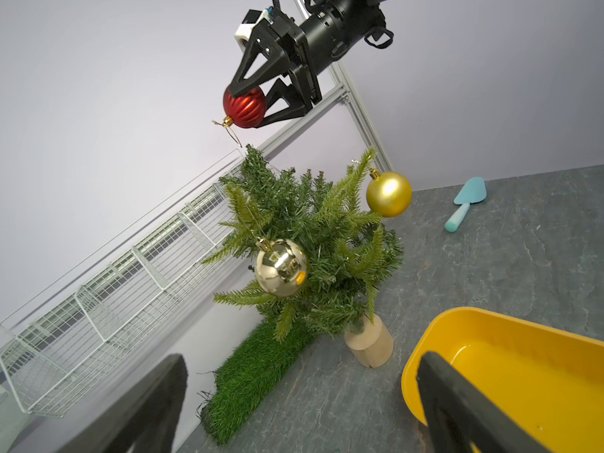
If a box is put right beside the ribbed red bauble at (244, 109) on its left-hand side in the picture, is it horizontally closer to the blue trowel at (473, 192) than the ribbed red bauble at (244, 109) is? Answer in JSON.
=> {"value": "no"}
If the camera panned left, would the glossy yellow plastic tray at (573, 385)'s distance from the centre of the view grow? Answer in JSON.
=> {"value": "yes"}
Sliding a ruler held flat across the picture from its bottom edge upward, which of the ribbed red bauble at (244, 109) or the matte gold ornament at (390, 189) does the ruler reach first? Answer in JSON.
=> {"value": "the matte gold ornament"}
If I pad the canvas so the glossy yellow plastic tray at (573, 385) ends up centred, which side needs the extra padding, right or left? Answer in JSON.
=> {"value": "right"}
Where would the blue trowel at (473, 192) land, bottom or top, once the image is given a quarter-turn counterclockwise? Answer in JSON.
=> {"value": "top"}
